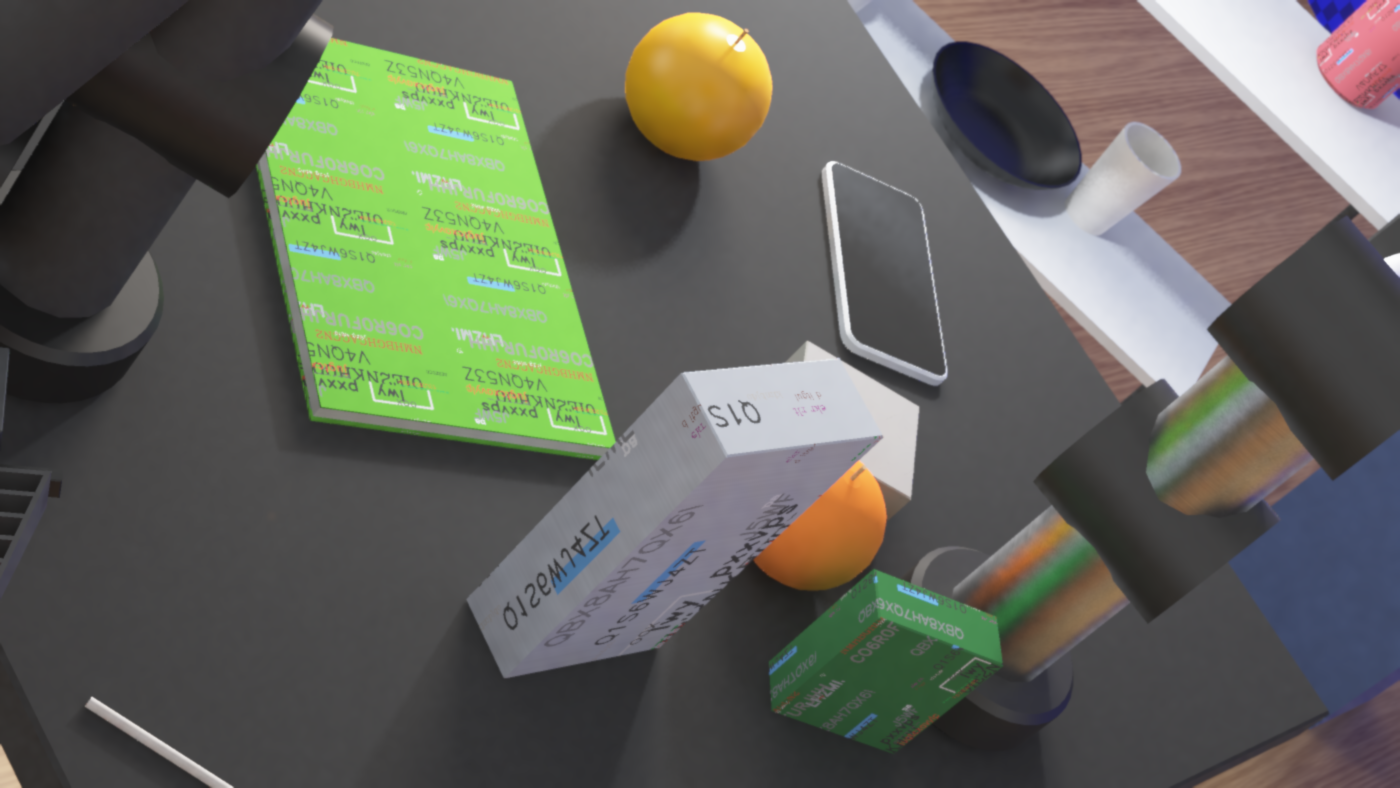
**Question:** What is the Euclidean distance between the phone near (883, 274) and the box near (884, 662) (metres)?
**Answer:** 0.34 m

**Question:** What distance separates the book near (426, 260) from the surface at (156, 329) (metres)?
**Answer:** 0.19 m

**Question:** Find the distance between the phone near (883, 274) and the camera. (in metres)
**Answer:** 1.43 m

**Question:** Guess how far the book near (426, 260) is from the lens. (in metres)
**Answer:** 1.21 m

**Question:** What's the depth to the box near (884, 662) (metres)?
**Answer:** 1.15 m

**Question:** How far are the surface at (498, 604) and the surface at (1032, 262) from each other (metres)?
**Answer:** 1.20 m

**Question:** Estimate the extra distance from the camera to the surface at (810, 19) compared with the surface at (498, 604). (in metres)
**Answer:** 0.47 m

